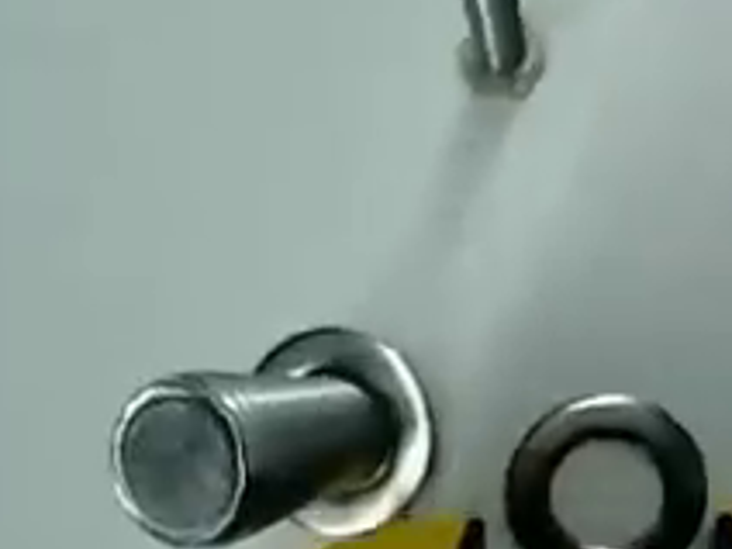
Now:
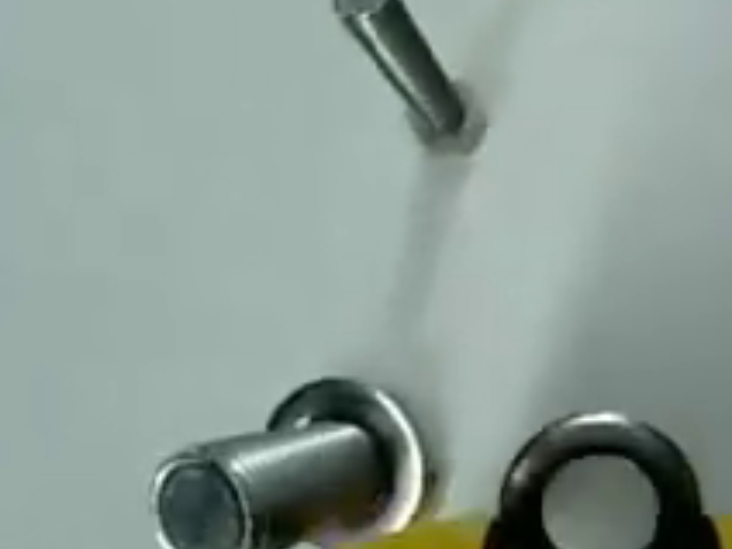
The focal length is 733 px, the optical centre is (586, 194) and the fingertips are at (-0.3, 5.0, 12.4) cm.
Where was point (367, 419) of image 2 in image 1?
[370, 379]
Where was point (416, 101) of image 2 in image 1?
[481, 25]
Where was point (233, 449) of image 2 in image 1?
[228, 384]
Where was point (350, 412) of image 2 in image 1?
[352, 369]
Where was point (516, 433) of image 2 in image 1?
[525, 411]
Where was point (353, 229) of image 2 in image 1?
[380, 165]
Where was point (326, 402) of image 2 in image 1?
[327, 354]
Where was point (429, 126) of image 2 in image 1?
[484, 60]
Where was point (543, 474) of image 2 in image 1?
[553, 455]
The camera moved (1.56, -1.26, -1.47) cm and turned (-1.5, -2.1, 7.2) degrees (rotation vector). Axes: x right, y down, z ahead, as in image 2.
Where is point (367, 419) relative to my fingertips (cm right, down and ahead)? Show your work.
Match in image 1: (370, 379)
Lens distortion: too large to triangulate
Depth by eye ≈ 14.1 cm
Right of the camera ≈ -4.5 cm
Down from the camera ≈ 4.6 cm
Offset = (right, down, depth) - fingertips = (-4.5, 4.6, 14.1) - (-0.3, 5.0, 12.4) = (-4.2, -0.4, 1.7) cm
Would the fingertips close on that exact spot? no
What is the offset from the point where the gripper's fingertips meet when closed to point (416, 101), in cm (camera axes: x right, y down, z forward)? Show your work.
Match in image 1: (481, 25)
Lens distortion: small
Corrected for the turn = (481, 25) rotated by (1.5, 2.1, -7.2) degrees = (486, 18)
Shift in y = 18 - 101 = -83 px
Pixels from centre = 18 - 194 = -176 px
Depth = (focal length * move down - pixels from centre * move ahead) / shift = (733 * (-1.26) - (-176) * (-1.47)) / (-83) = (-923.58 - 258.72) / (-83) = -1182.3 / (-83) = 14.2 cm
Right of the camera = (x - centre x) * depth / focal length = (416 - 586) * 14.2 / 733 = -3.3 cm
Down from the camera = (y - centre y) * depth / focal length = (101 - 194) * 14.2 / 733 = -1.8 cm
Offset = (right, down, depth) - fingertips = (-3.3, -1.8, 14.2) - (-0.3, 5.0, 12.4) = (-3.0, -6.8, 1.8) cm
Would the fingertips close on that exact spot? no
